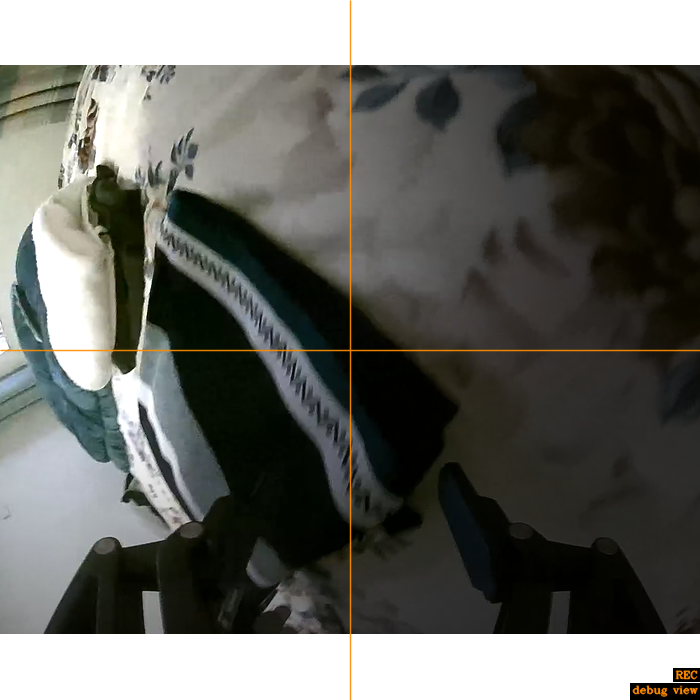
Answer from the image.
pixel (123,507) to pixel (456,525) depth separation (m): 1.402
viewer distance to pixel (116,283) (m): 0.309
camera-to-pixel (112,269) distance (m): 0.296
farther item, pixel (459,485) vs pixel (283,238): pixel (283,238)
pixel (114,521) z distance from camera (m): 1.396
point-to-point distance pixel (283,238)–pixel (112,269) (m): 0.288
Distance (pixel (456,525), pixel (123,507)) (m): 2.277
